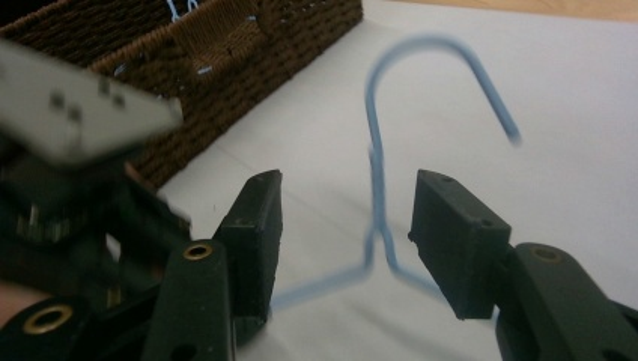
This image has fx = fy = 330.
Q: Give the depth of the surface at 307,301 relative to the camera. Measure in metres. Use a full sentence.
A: The surface at 307,301 is at a depth of 0.203 m.
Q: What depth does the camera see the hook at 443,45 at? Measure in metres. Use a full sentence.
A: The hook at 443,45 appears at a camera distance of 0.333 m.
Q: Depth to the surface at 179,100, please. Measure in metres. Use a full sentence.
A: In this image, the depth of the surface at 179,100 is roughly 0.290 m.
